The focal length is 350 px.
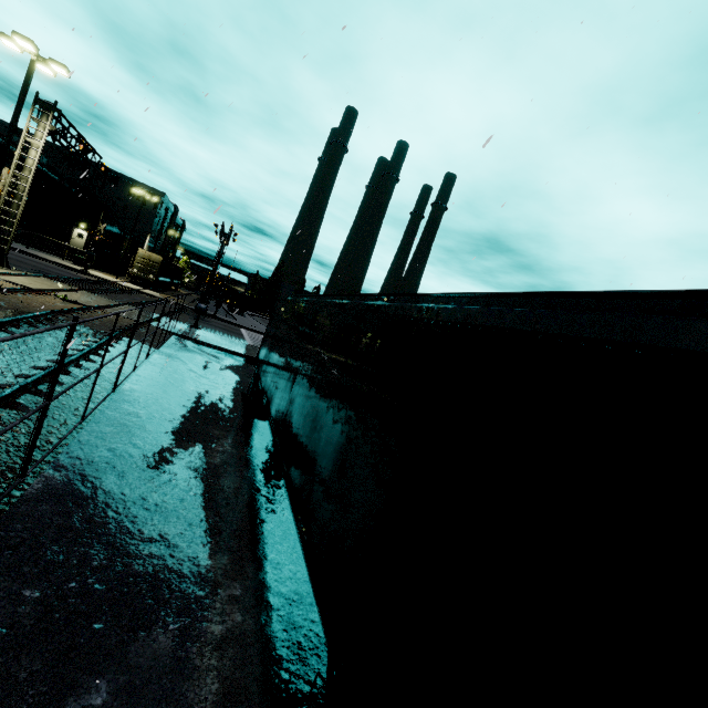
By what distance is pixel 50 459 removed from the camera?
5008mm

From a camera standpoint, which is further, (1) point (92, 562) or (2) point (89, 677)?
(1) point (92, 562)

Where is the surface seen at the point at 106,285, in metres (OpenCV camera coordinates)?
(-21.20, -5.83, 30.36)

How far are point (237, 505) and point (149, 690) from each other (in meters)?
3.20

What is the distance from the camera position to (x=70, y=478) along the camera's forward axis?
4879mm

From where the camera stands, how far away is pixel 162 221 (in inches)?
2876

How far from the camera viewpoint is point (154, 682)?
10.2ft

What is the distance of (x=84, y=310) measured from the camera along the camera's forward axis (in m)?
15.3

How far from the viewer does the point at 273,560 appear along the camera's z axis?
204 inches

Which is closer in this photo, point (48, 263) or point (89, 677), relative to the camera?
point (89, 677)

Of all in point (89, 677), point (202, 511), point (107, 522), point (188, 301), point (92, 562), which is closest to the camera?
point (89, 677)

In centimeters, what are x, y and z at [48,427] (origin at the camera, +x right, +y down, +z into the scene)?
(-490, 118, 567)

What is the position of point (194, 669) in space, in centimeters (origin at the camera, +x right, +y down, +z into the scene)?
(-151, 298, 334)

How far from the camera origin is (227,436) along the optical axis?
901 centimetres

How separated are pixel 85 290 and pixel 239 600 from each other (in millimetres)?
24049

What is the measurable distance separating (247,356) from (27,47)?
52.8ft

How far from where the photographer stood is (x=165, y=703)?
3.00 m

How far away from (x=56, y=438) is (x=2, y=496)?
1723 mm

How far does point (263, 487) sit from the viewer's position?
7168mm

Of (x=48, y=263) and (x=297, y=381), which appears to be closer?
(x=297, y=381)

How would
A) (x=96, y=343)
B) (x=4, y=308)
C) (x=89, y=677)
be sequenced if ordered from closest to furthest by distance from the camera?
(x=89, y=677), (x=96, y=343), (x=4, y=308)

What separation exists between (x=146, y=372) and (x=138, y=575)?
784 cm

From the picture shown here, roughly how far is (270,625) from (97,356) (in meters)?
8.98
